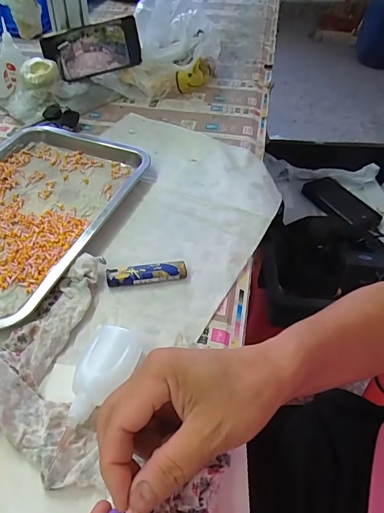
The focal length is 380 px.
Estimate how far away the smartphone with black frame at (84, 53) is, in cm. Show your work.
Edge pixels: (44, 57), (138, 32)
Physical size ~ 17.0 cm
Size in pixels = sqrt((138 - 44)**2 + (57 - 32)**2) = 97 px
Distance from the camera = focal length * physical size / size in pixels = 380 * 17.0 / 97 = 66.6 cm
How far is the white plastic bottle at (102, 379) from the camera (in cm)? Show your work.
Edge pixels: (128, 329), (73, 425)
Physical size ~ 8.8 cm
Size in pixels = sqrt((128 - 73)**2 + (425 - 329)**2) = 111 px
Distance from the camera = focal length * physical size / size in pixels = 380 * 8.8 / 111 = 30.1 cm
